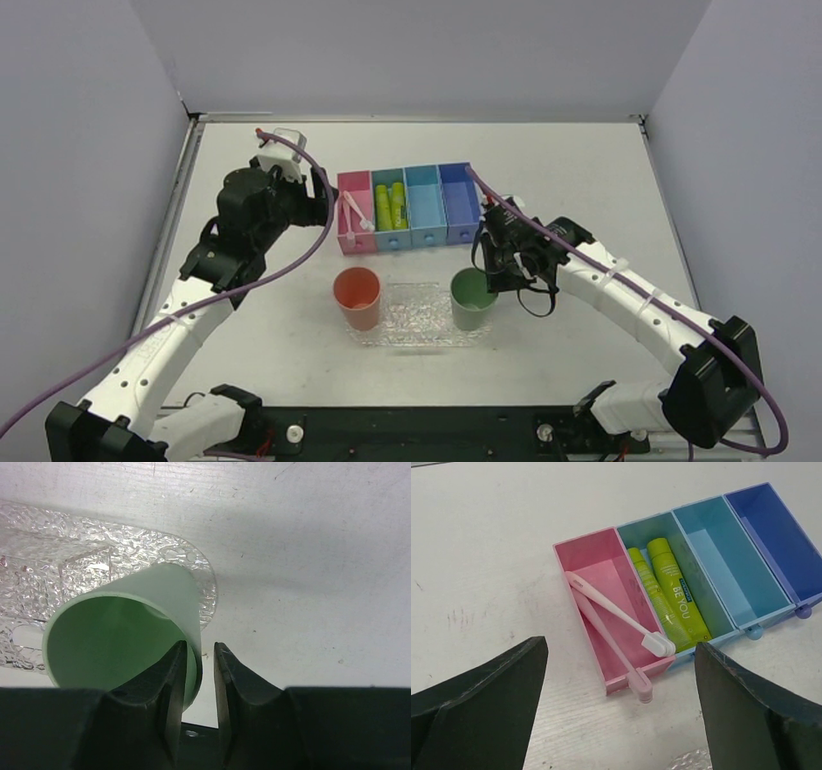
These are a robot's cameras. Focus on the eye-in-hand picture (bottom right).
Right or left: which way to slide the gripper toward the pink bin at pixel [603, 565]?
left
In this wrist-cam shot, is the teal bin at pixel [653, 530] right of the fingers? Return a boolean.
true
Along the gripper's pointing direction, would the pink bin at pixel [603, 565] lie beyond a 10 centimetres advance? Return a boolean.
true
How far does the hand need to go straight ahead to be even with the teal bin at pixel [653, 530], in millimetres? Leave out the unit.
265
